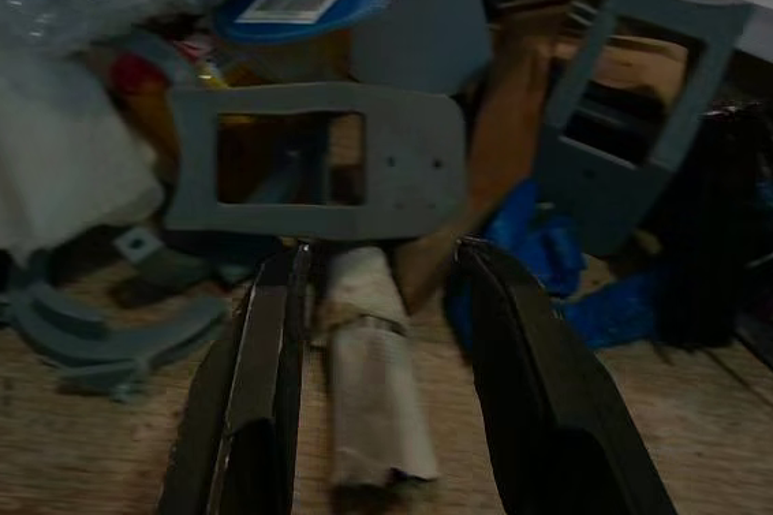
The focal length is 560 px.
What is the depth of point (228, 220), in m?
0.160
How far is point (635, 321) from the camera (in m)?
0.178
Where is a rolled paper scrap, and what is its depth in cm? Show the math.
Position in the image: (369, 366)
Edge pixels: (352, 249), (386, 485)
Size in pixels = √((386 - 352)² + (485 - 249)²) = 238 px
Physical size ≈ 6.6 cm
Distance from the camera = focal length · physical size / size in pixels = 560 · 6.6 / 238 = 15.5 cm
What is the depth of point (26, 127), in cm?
14.7
